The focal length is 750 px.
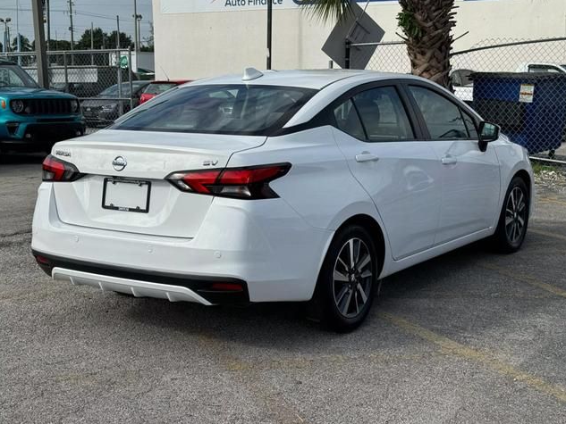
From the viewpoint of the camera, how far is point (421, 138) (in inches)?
210

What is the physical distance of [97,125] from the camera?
20.2 metres

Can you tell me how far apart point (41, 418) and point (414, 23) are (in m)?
9.69

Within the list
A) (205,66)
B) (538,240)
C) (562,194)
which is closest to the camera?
(538,240)

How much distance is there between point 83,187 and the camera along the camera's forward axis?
4.35 m

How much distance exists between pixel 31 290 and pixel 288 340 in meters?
2.11

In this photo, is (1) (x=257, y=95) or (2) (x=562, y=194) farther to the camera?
(2) (x=562, y=194)

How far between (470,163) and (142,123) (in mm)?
2554

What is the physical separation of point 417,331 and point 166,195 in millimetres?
1798

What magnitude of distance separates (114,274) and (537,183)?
8.94 meters

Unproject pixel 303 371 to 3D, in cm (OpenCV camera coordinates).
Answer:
(11, 86, 403)

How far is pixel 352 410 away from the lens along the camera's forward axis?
3561mm

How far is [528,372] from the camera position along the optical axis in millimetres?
4044

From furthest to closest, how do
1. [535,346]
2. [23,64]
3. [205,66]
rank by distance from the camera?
[205,66], [23,64], [535,346]

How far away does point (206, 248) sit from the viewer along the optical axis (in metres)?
3.92

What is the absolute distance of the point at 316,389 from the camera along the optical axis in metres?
3.79

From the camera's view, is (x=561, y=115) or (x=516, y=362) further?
(x=561, y=115)

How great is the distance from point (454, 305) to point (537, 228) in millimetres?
3171

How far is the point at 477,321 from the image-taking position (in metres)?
4.88

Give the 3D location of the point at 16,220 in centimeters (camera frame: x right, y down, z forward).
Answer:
(-282, 9, 798)

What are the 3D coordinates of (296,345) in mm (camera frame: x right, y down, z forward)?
(79, 785, 4410)

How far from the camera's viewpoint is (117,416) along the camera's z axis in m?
3.47

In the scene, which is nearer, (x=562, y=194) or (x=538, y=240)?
(x=538, y=240)
